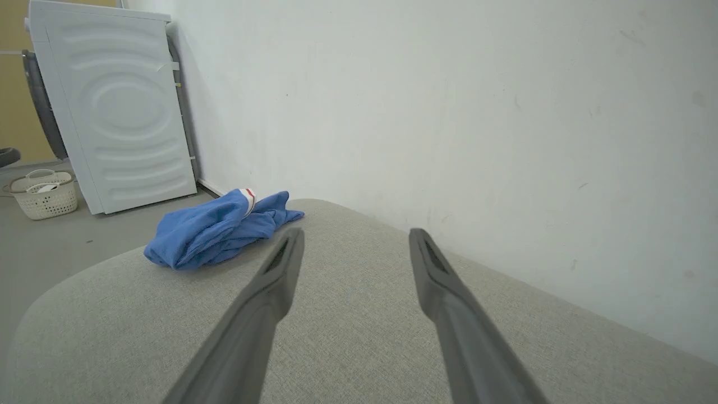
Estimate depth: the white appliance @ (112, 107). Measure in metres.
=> 1.182 metres
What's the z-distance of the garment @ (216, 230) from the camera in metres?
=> 0.342 metres
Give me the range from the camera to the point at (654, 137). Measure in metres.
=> 0.324 metres
